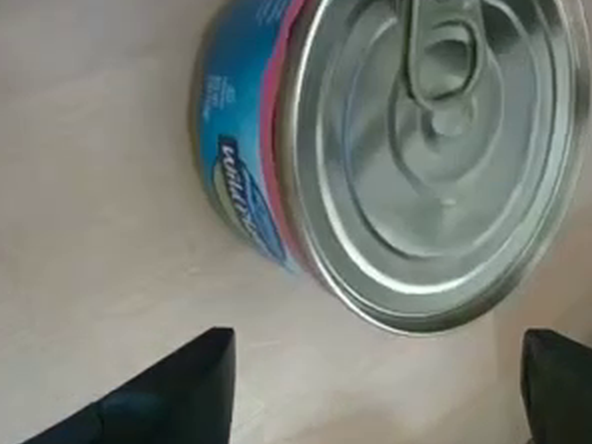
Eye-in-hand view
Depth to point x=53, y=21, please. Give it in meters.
0.118 meters.
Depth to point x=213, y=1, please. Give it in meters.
0.135 meters.
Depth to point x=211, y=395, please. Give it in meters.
0.089 meters.
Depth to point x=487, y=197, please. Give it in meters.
0.135 meters.
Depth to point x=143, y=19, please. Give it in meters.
0.128 meters.
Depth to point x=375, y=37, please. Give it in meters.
0.114 meters.
